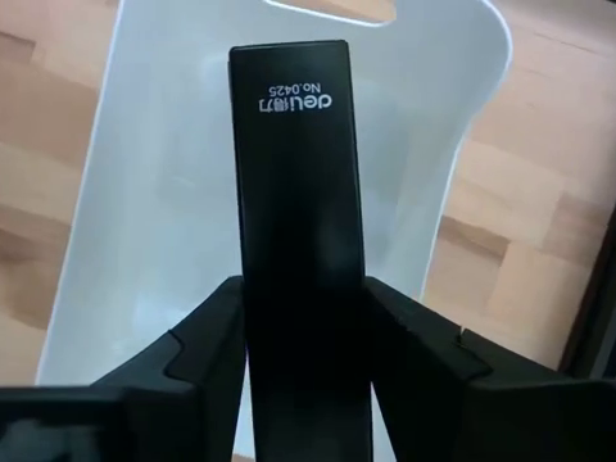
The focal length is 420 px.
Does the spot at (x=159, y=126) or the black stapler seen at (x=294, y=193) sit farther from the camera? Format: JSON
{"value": "spot at (x=159, y=126)"}

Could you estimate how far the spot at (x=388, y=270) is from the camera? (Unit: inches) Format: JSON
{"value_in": 9.0}

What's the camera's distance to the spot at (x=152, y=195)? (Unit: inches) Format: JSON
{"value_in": 8.7}

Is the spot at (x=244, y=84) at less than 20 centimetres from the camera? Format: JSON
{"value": true}

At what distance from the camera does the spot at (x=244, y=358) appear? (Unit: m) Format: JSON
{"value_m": 0.095}

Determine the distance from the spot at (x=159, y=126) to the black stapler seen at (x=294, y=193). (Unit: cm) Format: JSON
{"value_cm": 15.1}

